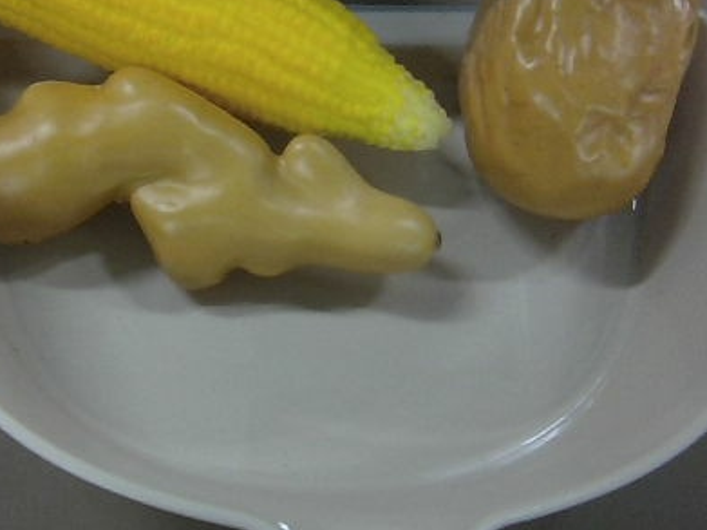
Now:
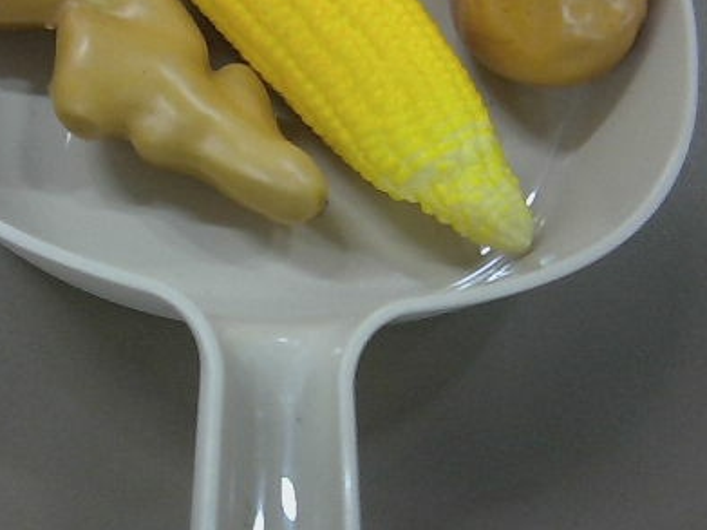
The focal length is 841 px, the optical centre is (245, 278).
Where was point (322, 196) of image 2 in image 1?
moved
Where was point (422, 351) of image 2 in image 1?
hidden
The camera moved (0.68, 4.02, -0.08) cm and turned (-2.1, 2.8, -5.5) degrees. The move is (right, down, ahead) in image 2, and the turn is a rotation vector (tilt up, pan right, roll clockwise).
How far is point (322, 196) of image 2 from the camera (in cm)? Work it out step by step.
Same point in image 1: it moved, so can't triangulate
Depth ≈ 22.8 cm
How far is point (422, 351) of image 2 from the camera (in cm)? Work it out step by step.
Same point in image 1: hidden, so can't triangulate
Depth ≈ 24.0 cm
